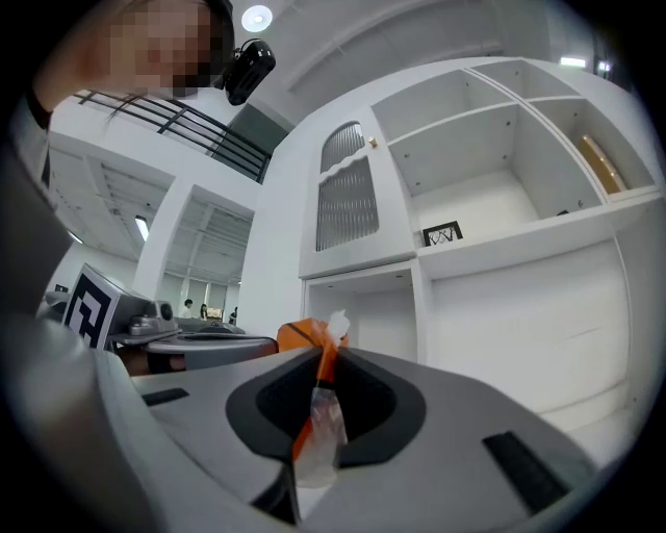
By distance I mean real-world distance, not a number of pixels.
The distance from the point at (x=453, y=257) to the point at (x=453, y=159) is 0.345 metres.
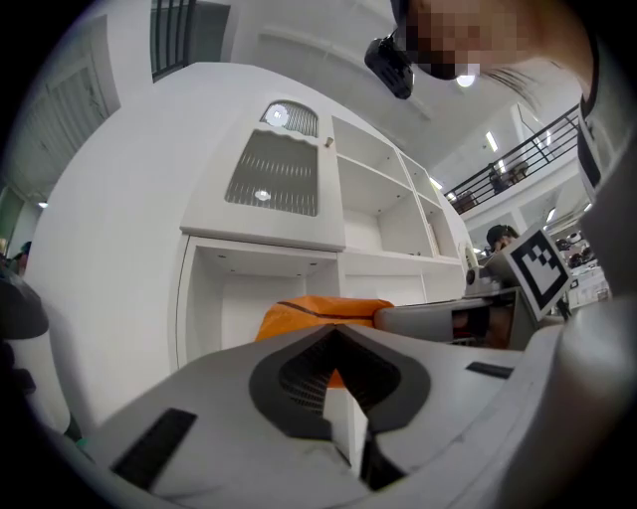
The distance from the point at (x=402, y=298) to the point at (x=289, y=281) is 0.501 metres.
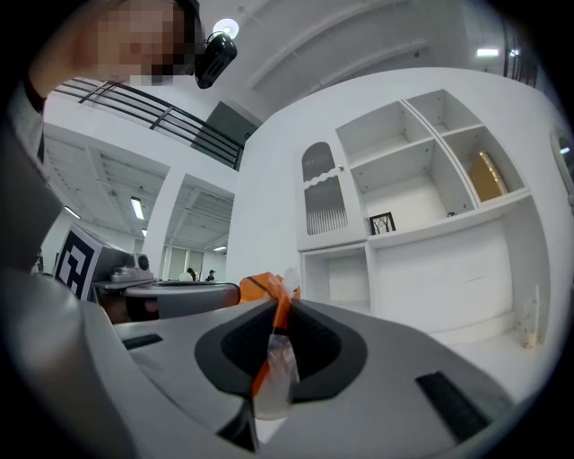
The distance from the point at (x=313, y=174) to the point at (x=384, y=177) is 0.351 metres.
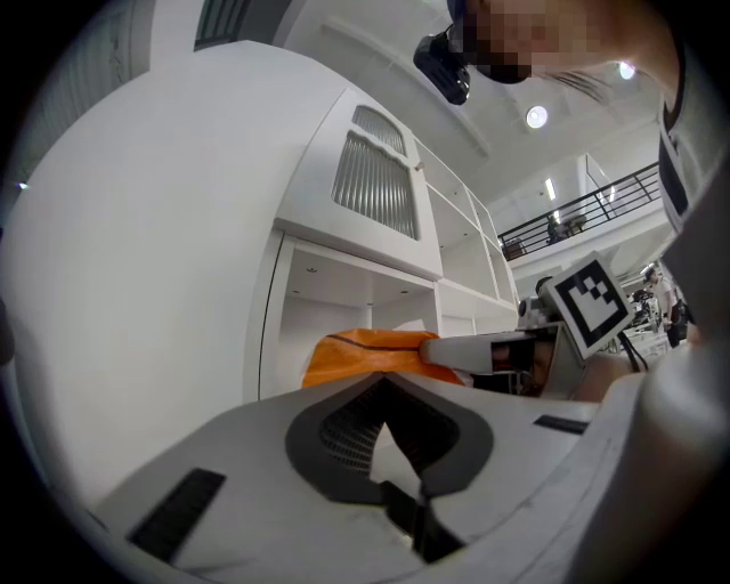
The distance from the point at (x=380, y=132) to the point at (x=430, y=395) is 0.527 metres.
